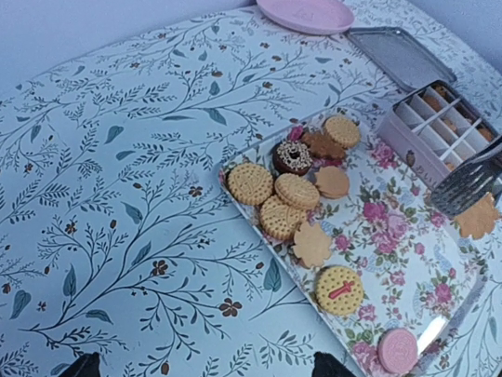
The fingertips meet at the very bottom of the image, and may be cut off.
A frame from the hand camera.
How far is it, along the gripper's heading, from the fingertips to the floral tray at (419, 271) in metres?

0.167 m in the pointing direction.

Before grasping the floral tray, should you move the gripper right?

Yep.

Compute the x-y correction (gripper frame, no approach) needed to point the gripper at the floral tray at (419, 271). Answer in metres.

You'd move 0.229 m to the right and 0.092 m down.

